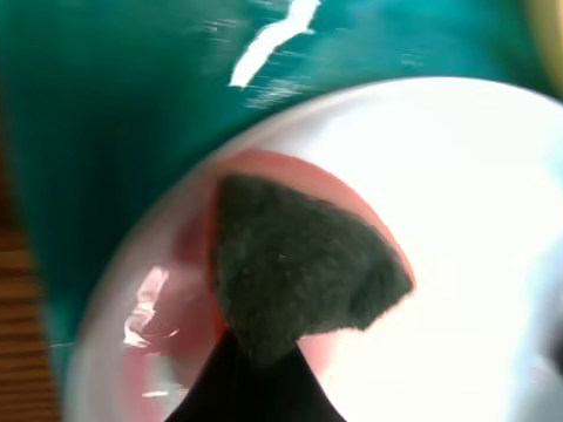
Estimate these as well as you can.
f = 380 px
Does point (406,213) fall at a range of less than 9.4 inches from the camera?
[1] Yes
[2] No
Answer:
1
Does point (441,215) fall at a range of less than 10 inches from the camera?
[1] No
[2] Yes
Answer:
2
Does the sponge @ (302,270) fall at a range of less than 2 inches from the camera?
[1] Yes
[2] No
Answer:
2
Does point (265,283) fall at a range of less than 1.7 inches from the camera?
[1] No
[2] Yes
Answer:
1
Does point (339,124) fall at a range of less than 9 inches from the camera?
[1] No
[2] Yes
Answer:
2
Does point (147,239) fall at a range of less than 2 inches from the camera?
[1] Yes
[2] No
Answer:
2
